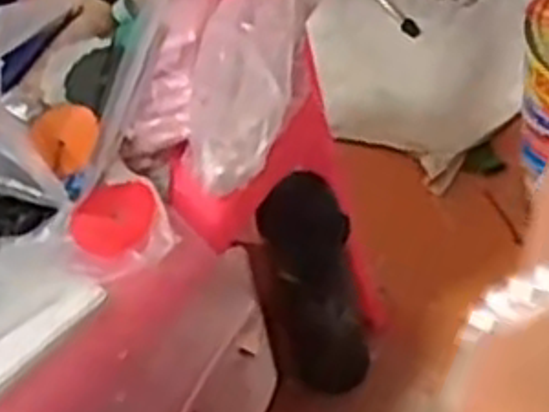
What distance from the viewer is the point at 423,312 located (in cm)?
97.5

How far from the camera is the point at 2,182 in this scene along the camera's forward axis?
0.657 meters

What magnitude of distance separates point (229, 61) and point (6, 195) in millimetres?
149

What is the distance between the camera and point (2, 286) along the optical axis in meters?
0.627

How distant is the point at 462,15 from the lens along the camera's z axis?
1.165m

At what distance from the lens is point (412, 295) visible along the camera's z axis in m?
0.979

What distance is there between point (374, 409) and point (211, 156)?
0.368 m

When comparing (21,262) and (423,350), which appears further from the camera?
(423,350)

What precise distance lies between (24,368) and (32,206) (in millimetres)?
102

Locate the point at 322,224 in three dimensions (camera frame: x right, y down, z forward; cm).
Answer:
(3.6, 1.3, 81.3)

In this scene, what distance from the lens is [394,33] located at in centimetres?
117.4

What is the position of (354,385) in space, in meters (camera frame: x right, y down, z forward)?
(0.067, 0.149, 0.928)

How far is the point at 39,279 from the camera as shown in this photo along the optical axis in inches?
24.77

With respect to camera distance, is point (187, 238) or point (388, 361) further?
point (388, 361)

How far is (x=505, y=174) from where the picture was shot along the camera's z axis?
1049mm

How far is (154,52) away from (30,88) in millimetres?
80

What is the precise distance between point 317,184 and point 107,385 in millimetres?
242

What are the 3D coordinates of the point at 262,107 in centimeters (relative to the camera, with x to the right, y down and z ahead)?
(-0.6, -5.7, 64.6)

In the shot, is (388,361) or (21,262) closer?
(21,262)

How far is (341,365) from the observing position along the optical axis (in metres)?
0.915

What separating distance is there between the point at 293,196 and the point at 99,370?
0.230 meters
